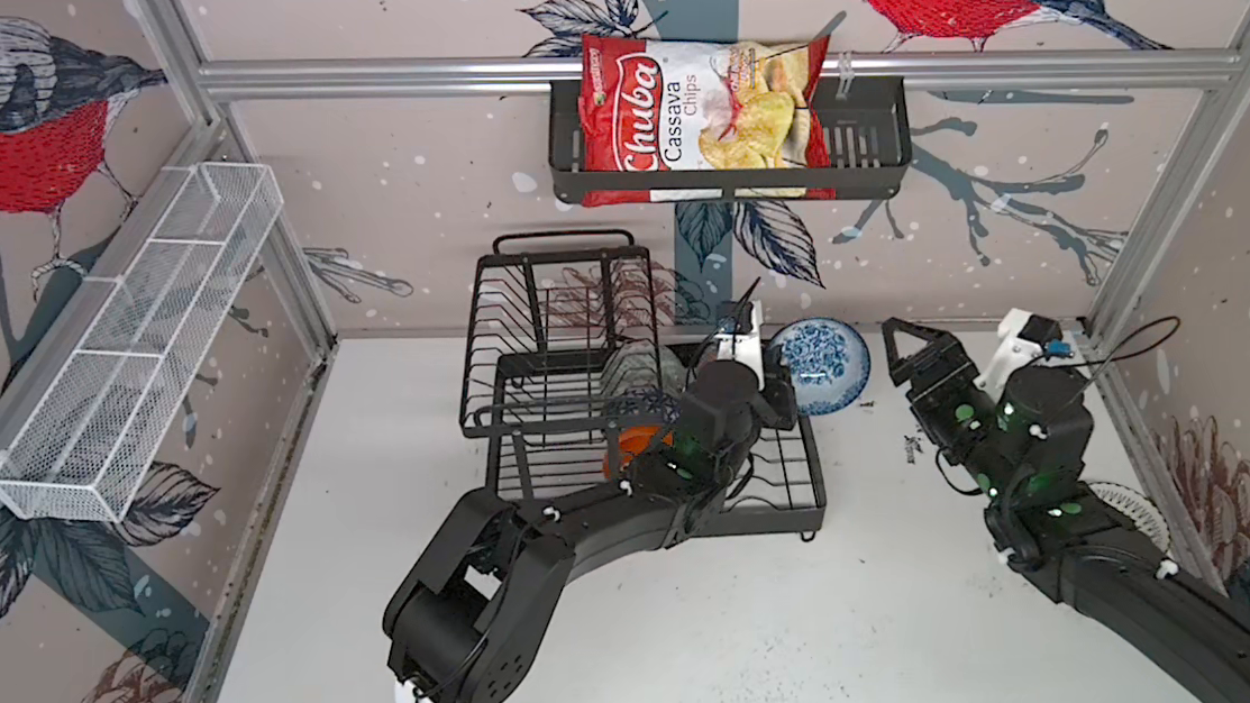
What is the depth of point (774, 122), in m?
0.90
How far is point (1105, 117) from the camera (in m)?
1.05
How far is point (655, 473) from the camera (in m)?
0.73
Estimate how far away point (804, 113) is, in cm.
90.2
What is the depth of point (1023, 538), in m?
0.64
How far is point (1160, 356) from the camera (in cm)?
115.0
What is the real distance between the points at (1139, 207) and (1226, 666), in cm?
83.9
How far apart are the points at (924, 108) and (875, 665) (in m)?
0.68
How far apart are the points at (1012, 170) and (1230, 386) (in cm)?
42.3
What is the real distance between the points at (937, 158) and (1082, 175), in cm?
20.6
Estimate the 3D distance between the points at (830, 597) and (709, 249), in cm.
53.0
